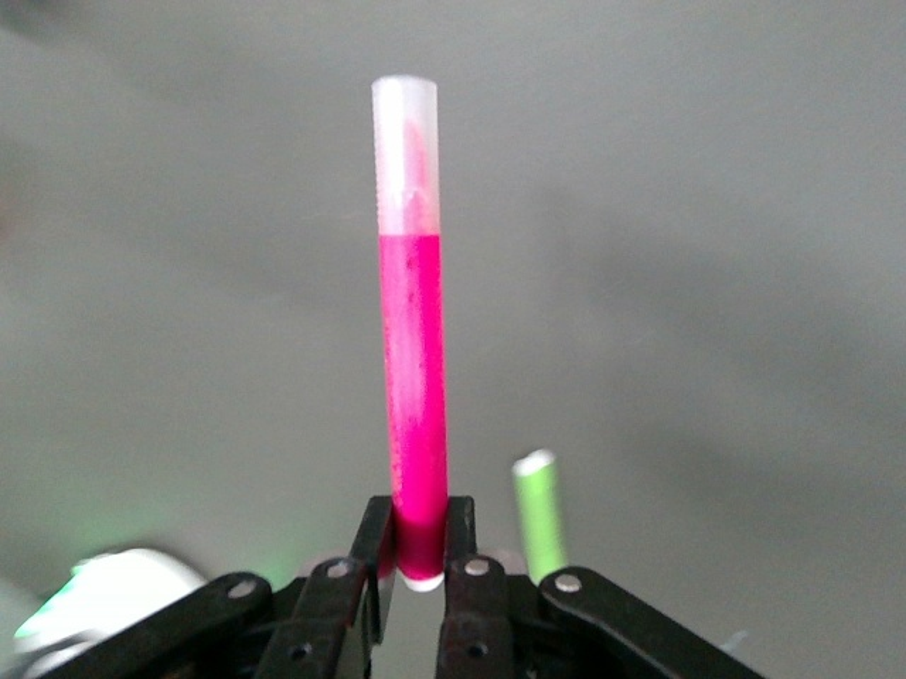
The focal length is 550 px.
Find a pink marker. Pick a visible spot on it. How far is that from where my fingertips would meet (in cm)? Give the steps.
Where the fingertips would meet: at (422, 552), depth ≈ 16.4 cm
Pink marker: at (412, 384), depth ≈ 13.8 cm
Ahead = object depth − fingertip depth = 13.8 − 16.4 = -2.6 cm
Right of the fingertips ≈ -0.1 cm
Down from the fingertips ≈ -5.3 cm
Total distance = √(ahead² + right² + down²) = √((-2.6)² + (-0.1)² + (-5.3)²) = 5.9 cm
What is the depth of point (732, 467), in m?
0.334
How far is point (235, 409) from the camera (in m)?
0.446
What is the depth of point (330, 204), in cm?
34.3
